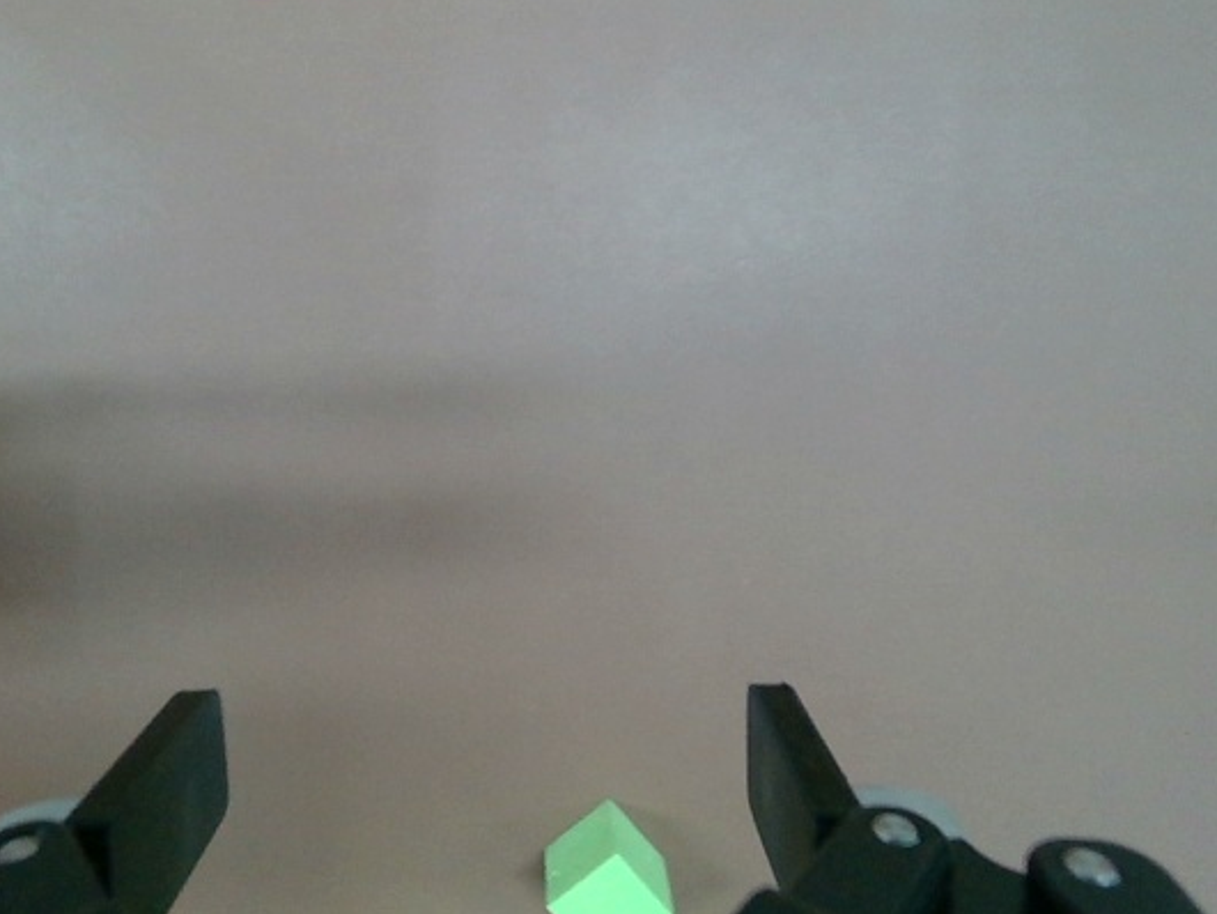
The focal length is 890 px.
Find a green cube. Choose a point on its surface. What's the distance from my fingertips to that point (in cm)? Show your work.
Where the fingertips would meet: at (489, 694), depth ≈ 16.4 cm
Green cube: at (605, 871), depth ≈ 57.3 cm
Ahead = object depth − fingertip depth = 57.3 − 16.4 = 40.9 cm
Right of the fingertips ≈ 4.8 cm
Down from the fingertips ≈ 26.5 cm
Total distance = √(ahead² + right² + down²) = √(40.9² + 4.8² + 26.5²) = 49.0 cm
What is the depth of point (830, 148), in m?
0.572
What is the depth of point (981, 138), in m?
0.569
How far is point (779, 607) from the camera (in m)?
0.610
